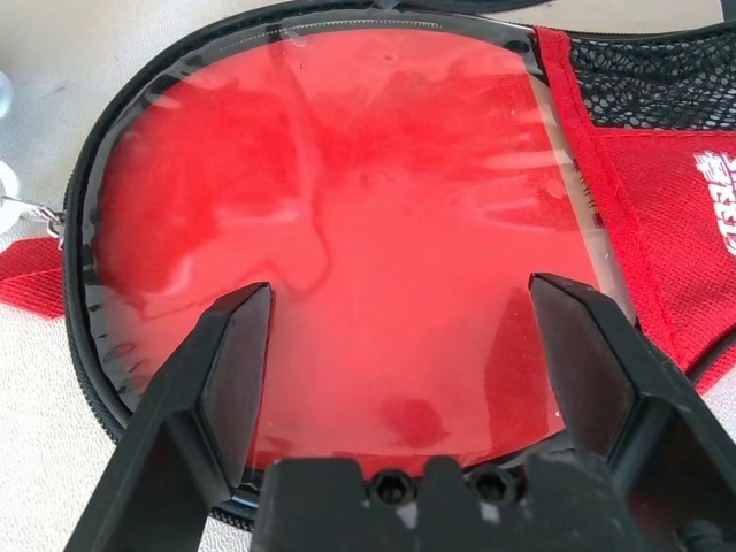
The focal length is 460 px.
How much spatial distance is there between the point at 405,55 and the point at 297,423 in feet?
0.45

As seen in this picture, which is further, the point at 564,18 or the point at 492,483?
the point at 564,18

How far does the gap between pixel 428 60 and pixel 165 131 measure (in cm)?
9.8

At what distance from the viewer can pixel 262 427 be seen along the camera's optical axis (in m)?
0.12

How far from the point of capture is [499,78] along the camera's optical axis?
17.0 centimetres

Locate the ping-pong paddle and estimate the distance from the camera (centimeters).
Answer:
(344, 231), 14.5 centimeters

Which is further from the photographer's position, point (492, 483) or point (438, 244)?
point (438, 244)

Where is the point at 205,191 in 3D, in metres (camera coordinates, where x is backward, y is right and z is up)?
(-0.148, -0.053, 0.028)

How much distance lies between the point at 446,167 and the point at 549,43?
0.226 ft

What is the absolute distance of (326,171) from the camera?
0.500 feet

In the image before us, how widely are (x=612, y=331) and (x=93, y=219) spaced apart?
14.6 cm

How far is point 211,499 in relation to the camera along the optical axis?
8.7cm

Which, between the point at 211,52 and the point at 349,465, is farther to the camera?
the point at 211,52

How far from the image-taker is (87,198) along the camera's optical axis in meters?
0.14

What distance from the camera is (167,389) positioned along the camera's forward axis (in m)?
0.08

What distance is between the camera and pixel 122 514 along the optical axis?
0.06 meters

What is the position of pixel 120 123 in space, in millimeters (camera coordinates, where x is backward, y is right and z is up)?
(-153, -84, 52)

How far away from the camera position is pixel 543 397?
129 mm
